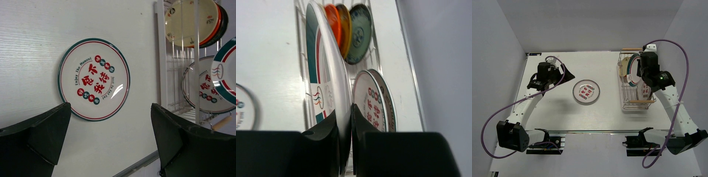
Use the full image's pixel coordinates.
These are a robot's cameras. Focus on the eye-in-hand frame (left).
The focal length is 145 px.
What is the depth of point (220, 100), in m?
0.484
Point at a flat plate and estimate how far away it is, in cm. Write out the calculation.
Location: (94, 79)
Endpoints: (90, 120), (97, 38)
Apparent span = √((97 - 90)² + (120 - 38)²) = 82 px
Real span ≈ 20.1 cm
Distance from the camera = focal length × real span / apparent span = 145 × 20.1 / 82 = 35.5 cm
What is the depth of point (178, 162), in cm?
8.3
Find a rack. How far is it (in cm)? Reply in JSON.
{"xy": [162, 55], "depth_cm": 48.5}
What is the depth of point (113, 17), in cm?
39.5
